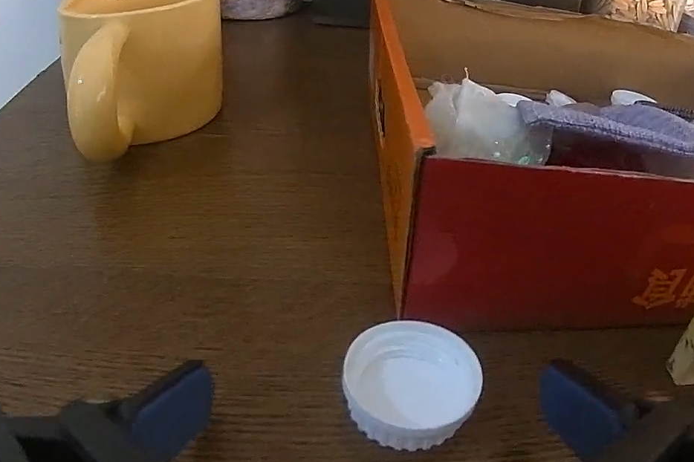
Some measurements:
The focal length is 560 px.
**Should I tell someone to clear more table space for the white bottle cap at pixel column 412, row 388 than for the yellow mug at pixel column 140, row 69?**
No.

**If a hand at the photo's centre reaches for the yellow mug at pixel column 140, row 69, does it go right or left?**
Left.

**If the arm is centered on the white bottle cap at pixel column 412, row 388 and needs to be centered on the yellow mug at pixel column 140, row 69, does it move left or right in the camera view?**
Left.

